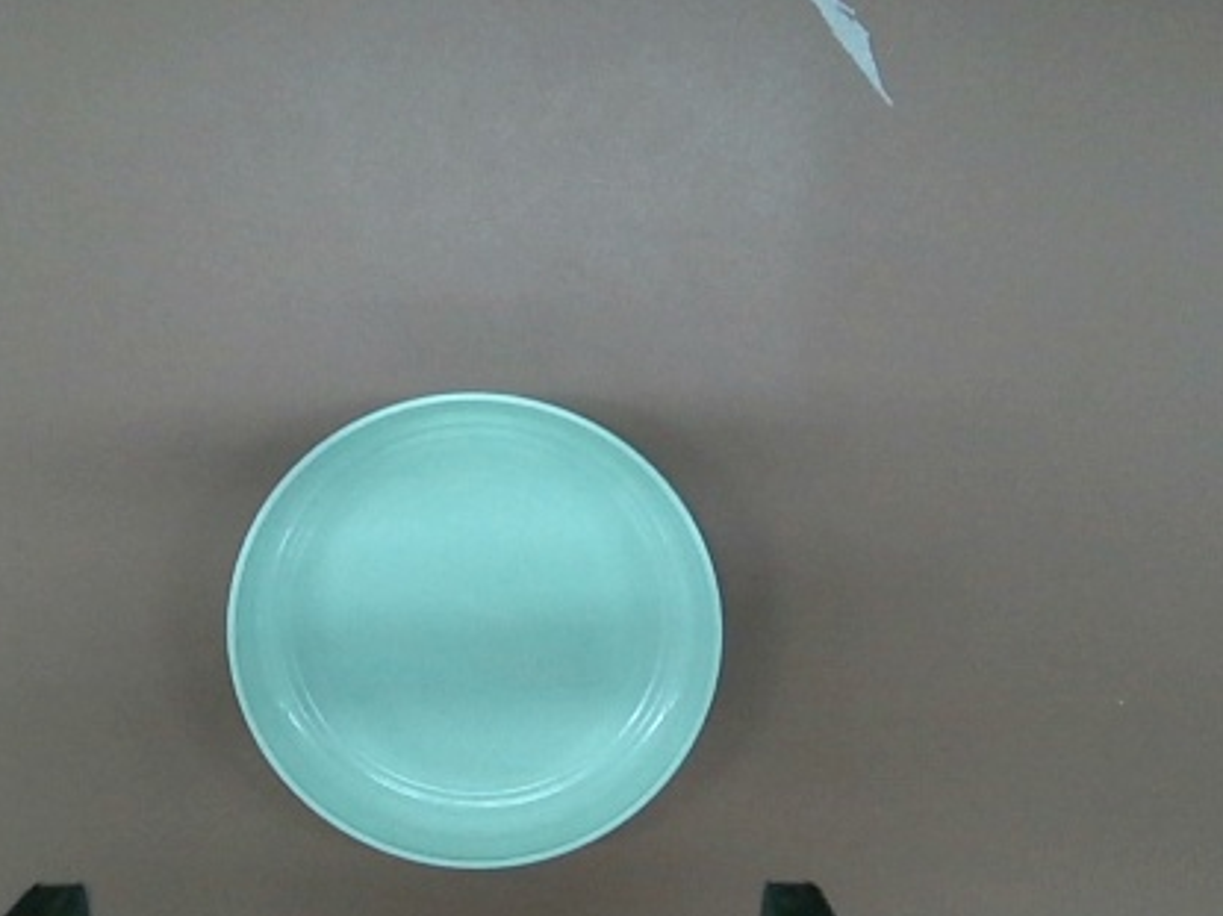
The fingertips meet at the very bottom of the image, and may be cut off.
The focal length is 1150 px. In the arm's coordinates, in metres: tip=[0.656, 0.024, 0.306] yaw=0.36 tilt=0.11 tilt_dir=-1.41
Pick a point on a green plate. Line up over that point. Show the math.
Green plate: pixel (475, 599)
Spot straight below the gripper: (492, 483)
Error right in the image: about -0.008 m
Error up in the image: about -0.049 m
Image right, in the arm's axes = (cos(yaw), sin(yaw)) = (cos(0.36), sin(0.36)) = (0.936, 0.352)
Image up, in the arm's axes = (-sin(yaw), cos(yaw)) = (-0.352, 0.936)
Move = error right * image right + error up * image up = -0.008 * (0.936, 0.352) + (-0.049) * (-0.352, 0.936) = (0.010, -0.049) m
Goal = tip + move = (0.656, 0.024) + (0.010, -0.049) = (0.666, -0.025) m
Distance to move = sqrt(0.010^2 + (-0.049)^2) = 0.050 m
Lined up before the move (within 0.02 m)? 0.050 >= 0.02, so no
